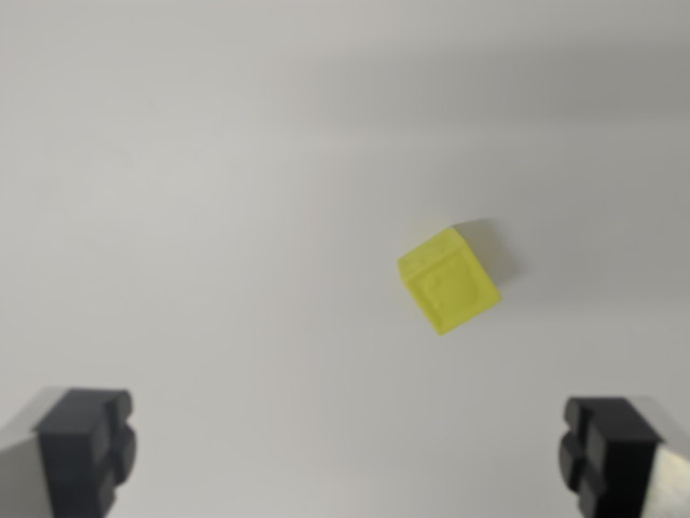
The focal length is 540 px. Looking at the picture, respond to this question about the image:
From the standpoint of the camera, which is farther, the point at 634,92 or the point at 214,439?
the point at 214,439

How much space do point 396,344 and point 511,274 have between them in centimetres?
11.3

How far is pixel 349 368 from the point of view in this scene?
1.552 feet

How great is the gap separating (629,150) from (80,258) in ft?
1.46

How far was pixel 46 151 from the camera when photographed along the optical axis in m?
0.43

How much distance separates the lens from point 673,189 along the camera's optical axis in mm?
428

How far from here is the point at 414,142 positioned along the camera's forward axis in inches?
16.63

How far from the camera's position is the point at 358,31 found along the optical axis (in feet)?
1.32

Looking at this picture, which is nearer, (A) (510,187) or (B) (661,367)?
(A) (510,187)

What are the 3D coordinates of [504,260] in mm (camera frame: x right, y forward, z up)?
(122, 446, 0)

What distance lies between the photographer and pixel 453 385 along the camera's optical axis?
475 mm

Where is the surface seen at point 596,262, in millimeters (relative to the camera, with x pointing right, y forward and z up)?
(197, 444, -2)

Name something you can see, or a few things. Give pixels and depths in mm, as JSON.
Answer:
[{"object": "yellow cube", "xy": [449, 278], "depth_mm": 402}, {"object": "plain white bench", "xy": [216, 216], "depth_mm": 440}]

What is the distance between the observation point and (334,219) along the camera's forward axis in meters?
0.44

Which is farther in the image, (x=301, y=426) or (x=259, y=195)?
(x=301, y=426)

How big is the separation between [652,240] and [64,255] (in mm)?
476

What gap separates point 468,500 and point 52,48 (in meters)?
0.51

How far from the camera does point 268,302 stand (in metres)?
0.46
